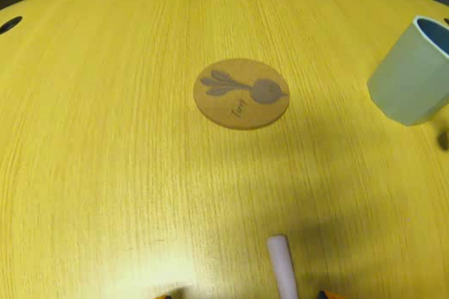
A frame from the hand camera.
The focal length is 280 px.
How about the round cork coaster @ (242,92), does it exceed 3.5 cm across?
Yep

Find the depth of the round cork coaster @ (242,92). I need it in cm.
About 20.7 cm

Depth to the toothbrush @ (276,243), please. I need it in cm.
About 17.3 cm

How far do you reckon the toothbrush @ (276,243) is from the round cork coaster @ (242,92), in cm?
About 13.3 cm

